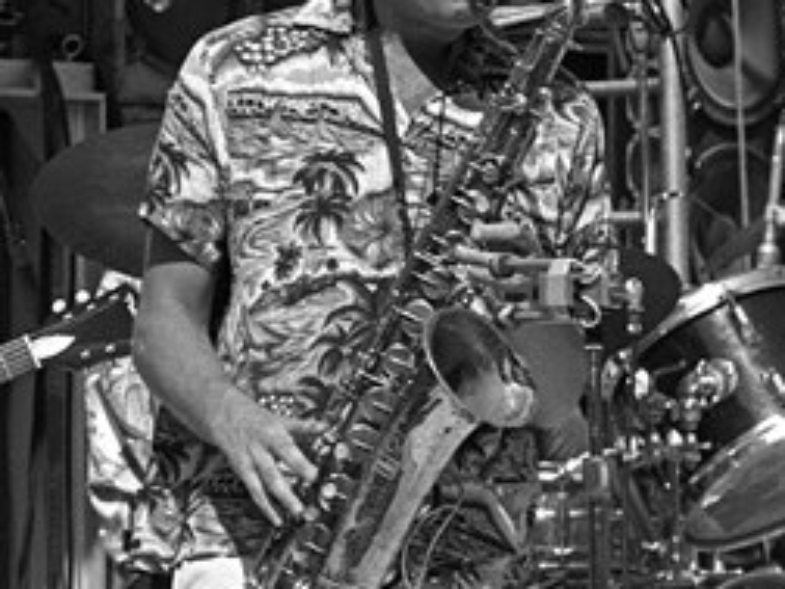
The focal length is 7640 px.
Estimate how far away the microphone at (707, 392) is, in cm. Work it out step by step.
Edges: (678, 408), (734, 364)
Physical size across the line of sight: about 11.6 cm
Size in the image = sqrt((734 - 678)^2 + (408 - 364)^2) = 71 px
Distance from the camera = focal length * physical size / size in the image = 7640 * 11.6 / 71 = 1248.2 cm
